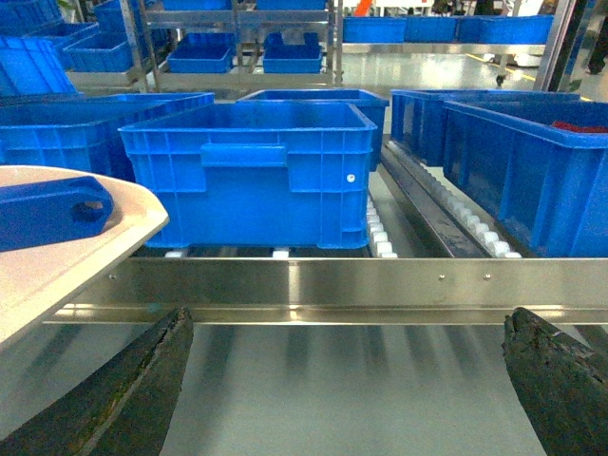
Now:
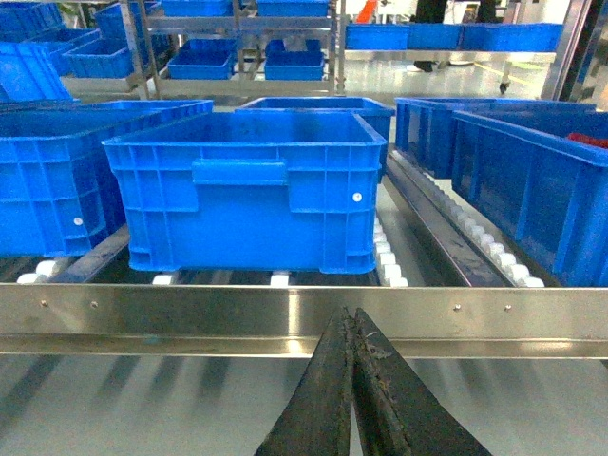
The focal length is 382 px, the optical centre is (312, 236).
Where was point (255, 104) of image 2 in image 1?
[255, 95]
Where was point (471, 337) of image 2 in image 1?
[455, 305]
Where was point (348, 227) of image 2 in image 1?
[342, 206]
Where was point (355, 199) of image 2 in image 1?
[349, 179]
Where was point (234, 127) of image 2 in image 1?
[237, 116]
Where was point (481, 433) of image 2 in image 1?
[468, 402]
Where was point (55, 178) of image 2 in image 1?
[72, 163]
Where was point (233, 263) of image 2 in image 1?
[238, 240]
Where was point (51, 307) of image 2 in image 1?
hidden
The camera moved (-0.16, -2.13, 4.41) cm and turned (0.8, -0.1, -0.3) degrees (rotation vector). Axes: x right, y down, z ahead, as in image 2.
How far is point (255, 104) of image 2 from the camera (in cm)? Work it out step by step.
Match in image 1: (255, 95)
Lens distortion: small
With the camera's turn undone = (255, 95) rotated by (-0.8, 0.1, 0.3) degrees = (257, 101)
Shift in y = 101 - 104 = -3 px, too small to triangulate
Depth ~ 101.0 cm
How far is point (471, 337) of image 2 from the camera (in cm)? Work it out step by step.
Match in image 1: (455, 305)
Lens distortion: small
With the camera's turn undone = (455, 305) rotated by (-0.8, 0.1, 0.3) degrees = (456, 311)
Shift in y = 311 - 337 = -26 px
Pixels from centre = 311 - 236 = 75 px
Depth = (focal length * move down - pixels from centre * move ahead) / shift = (382 * (-2.13) - 75 * 4.41) / (-26) = (-813.66 - 330.75) / (-26) = -1144.41 / (-26) = 44.0 cm
